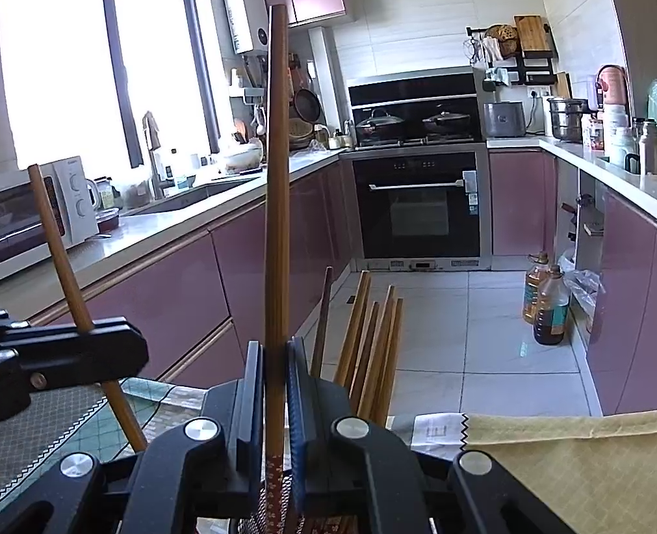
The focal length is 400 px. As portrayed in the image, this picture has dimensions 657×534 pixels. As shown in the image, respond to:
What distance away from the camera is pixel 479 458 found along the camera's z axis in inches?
2.77

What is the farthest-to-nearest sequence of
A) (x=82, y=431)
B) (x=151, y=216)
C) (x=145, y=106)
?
(x=145, y=106) → (x=151, y=216) → (x=82, y=431)

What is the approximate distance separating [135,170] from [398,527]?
174.5cm

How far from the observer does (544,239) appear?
7.131ft

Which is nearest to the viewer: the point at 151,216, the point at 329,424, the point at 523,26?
the point at 329,424

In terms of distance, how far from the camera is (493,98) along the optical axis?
2404 mm

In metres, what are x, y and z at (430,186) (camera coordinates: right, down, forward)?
(0.614, -0.466, 2.290)

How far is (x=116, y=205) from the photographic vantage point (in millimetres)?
1418

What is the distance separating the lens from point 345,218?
2.523 metres

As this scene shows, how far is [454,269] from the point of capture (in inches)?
96.10

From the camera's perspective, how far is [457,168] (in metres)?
2.198

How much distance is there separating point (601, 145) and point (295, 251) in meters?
1.520

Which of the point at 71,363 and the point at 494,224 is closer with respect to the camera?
the point at 71,363

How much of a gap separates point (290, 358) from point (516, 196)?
236.1 centimetres

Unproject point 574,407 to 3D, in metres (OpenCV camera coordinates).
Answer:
(0.920, 0.508, 1.197)

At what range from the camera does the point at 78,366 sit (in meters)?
0.105

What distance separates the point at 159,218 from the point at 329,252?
126.1cm

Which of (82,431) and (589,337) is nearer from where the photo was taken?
(82,431)

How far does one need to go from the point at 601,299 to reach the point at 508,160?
1147 mm

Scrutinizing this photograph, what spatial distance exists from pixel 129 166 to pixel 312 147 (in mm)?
1350

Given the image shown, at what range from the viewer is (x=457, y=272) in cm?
240.5

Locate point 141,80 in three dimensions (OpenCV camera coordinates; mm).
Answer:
(-947, -977, 1745)

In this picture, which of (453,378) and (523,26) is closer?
(453,378)
